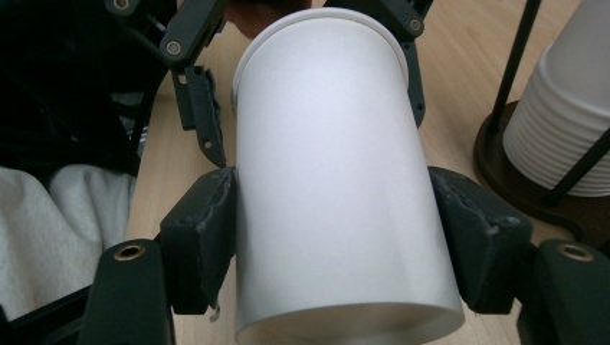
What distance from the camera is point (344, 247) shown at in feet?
0.208

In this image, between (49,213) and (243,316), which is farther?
(49,213)

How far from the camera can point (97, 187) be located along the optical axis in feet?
0.974

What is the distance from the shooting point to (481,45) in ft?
1.001

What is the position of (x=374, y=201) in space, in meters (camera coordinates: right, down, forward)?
(0.016, 0.007, 0.069)

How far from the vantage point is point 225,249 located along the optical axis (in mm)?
79

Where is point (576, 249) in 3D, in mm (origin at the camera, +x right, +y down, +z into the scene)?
(53, 15, 61)

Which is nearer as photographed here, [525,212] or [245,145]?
[245,145]

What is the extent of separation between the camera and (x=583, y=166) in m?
0.157

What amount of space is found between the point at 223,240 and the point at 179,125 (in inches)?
10.60

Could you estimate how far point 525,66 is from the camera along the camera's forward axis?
0.277 metres

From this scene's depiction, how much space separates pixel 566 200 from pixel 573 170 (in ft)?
0.116

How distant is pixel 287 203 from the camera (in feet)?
0.233

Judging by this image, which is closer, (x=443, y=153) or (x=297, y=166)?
(x=297, y=166)

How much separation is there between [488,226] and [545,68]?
155mm

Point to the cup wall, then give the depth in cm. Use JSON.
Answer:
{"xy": [338, 187], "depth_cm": 7.0}

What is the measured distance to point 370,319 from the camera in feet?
0.214

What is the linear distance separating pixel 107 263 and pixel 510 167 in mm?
231
